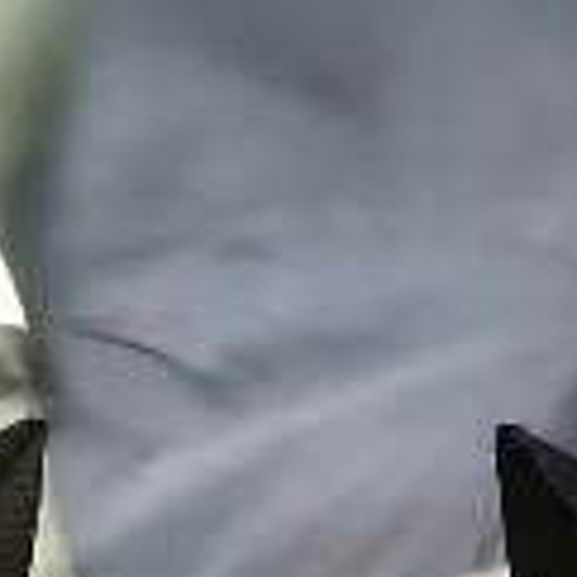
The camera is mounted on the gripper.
nearer of the surface at column 422, row 565 and the surface at column 479, row 30 ... The surface at column 479, row 30
the surface at column 92, row 469 depth from viewpoint ... 210 mm
the surface at column 412, row 30 depth from viewpoint ... 182 mm
the surface at column 45, row 360 distance from lens ... 182 mm
nearest pick (the surface at column 269, row 59, the surface at column 426, row 484) ... The surface at column 269, row 59
